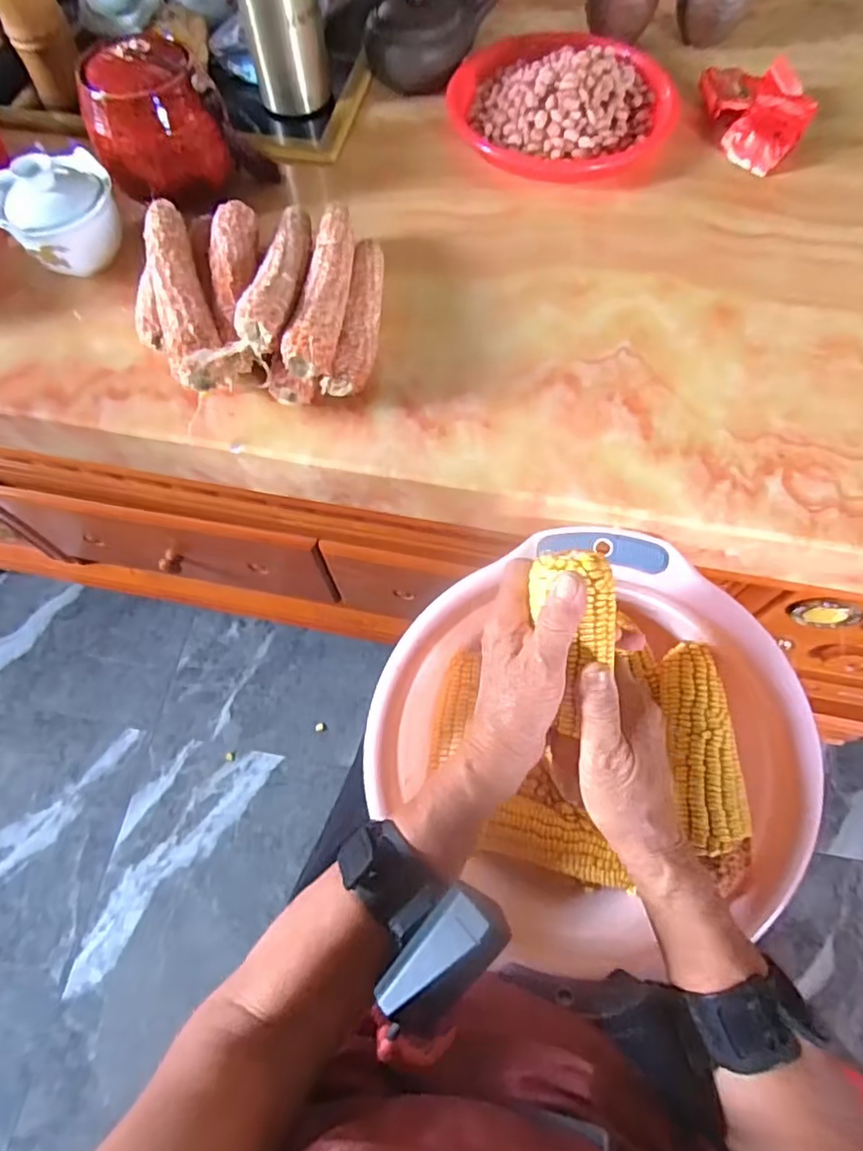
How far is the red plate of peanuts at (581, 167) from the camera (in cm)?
54.6
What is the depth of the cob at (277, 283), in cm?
42.7
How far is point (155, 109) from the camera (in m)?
0.448
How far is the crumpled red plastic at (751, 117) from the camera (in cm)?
53.5
